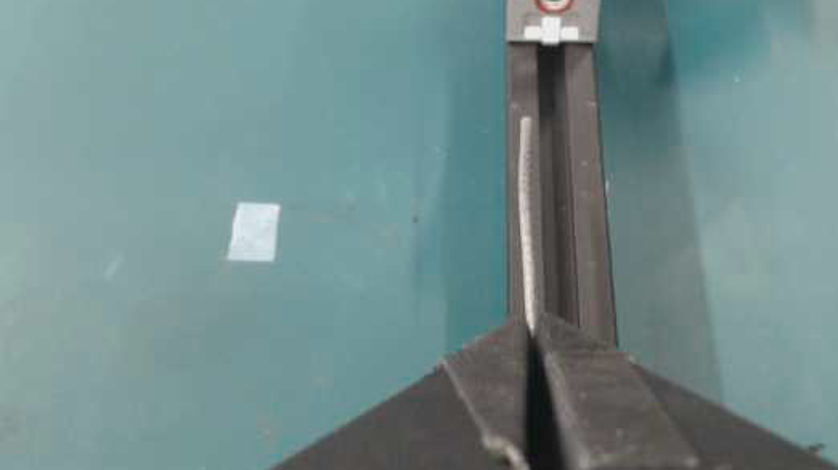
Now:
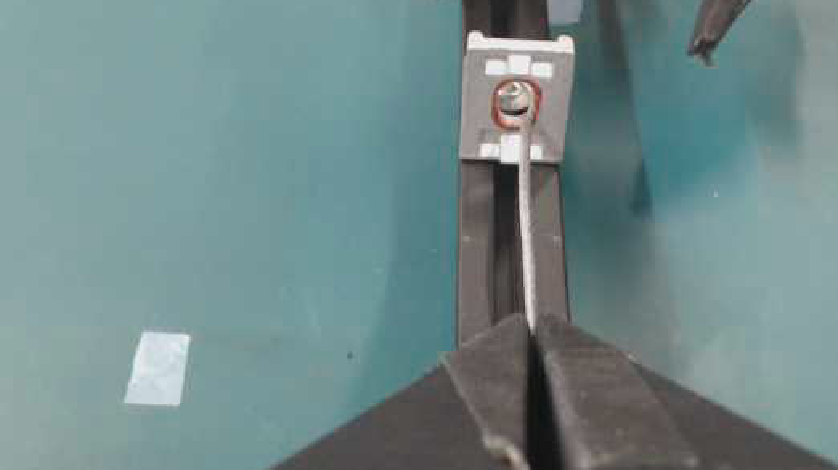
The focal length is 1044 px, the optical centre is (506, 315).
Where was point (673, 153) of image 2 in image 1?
[697, 39]
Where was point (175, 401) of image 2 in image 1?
[271, 258]
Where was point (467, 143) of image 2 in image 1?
[513, 26]
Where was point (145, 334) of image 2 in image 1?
[240, 204]
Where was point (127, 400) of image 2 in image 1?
[229, 256]
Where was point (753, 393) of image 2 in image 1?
[768, 243]
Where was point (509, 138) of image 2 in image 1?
[550, 21]
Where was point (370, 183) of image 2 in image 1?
[426, 73]
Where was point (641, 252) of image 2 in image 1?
[668, 126]
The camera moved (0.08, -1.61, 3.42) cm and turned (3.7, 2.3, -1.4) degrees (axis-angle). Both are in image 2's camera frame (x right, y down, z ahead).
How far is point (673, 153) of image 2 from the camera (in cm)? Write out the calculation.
In image 1: (697, 39)
Lens distortion: small
Corrected for the turn = (697, 39) rotated by (-3.7, -2.3, 1.4) degrees = (657, 116)
Shift in y = 116 - 153 = -37 px
Pixels from centre = 116 - 315 = -199 px
Depth = (focal length × move down - pixels from centre × move ahead) / shift = (1044 × (-1.61) - (-199) × 3.42) / (-37) = (-1680.84 - (-680.58)) / (-37) = -1000.26 / (-37) = 27.0 cm
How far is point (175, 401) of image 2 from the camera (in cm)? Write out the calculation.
In image 1: (271, 258)
Lens distortion: small
Corrected for the turn = (271, 258) rotated by (-3.7, -2.3, 1.4) degrees = (228, 319)
Shift in y = 319 - 401 = -82 px
Pixels from centre = 319 - 315 = 4 px
Depth = (focal length × move down - pixels from centre × move ahead) / shift = (1044 × (-1.61) - 4 × 3.42) / (-82) = (-1680.84 - 13.68) / (-82) = -1694.52 / (-82) = 20.7 cm
